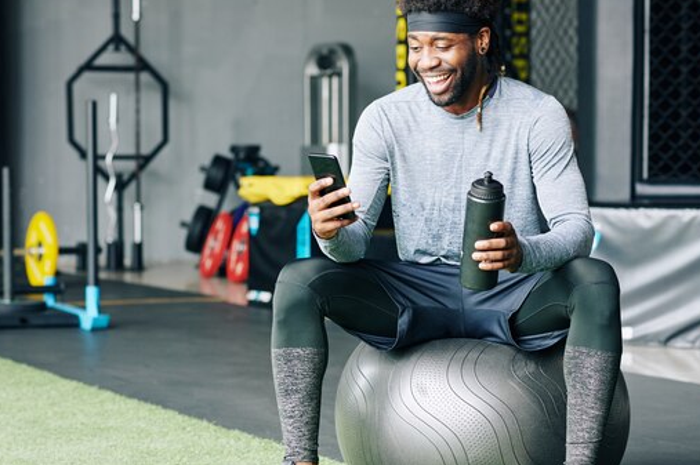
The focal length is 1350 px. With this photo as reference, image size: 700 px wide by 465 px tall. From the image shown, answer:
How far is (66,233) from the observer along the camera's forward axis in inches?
385

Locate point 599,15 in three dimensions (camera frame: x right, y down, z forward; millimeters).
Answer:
(1041, -903, 5597)

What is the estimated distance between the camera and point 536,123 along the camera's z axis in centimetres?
254

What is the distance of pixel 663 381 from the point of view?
14.2 feet

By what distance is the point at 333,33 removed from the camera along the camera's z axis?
9516 millimetres

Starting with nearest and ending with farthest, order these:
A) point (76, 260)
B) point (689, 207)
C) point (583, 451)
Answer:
1. point (583, 451)
2. point (689, 207)
3. point (76, 260)

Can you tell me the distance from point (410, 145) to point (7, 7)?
25.8 ft

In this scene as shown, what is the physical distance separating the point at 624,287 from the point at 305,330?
3033 mm

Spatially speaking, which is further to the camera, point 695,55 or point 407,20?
point 695,55

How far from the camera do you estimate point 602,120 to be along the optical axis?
5634mm

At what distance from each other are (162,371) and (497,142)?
2308 mm

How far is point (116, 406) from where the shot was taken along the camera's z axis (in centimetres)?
386

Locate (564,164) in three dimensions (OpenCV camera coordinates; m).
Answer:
(0.40, -0.13, 2.50)

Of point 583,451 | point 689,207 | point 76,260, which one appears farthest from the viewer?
point 76,260

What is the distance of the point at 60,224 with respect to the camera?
9.80m

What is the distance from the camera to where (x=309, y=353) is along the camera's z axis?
2490 millimetres

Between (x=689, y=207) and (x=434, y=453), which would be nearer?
(x=434, y=453)

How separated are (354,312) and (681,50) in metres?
3.86

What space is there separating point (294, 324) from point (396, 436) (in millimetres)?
280

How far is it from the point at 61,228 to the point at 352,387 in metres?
7.53

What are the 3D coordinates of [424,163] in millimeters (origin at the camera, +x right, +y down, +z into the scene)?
(144, -134, 2605)

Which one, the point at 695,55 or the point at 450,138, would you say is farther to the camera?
the point at 695,55

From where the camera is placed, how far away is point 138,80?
9235 millimetres
